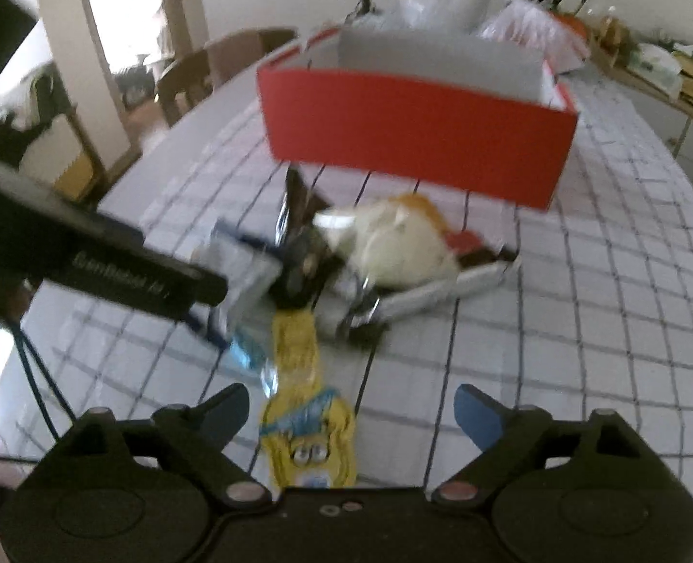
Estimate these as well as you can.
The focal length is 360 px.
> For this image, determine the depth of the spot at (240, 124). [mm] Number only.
433
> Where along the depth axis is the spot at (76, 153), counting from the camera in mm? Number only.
1391
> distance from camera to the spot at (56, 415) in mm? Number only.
194
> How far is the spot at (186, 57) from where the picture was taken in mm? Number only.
683
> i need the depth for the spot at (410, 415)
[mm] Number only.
192
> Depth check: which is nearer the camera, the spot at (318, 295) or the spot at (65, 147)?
spot at (318, 295)
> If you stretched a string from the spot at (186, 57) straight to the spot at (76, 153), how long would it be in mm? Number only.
1238
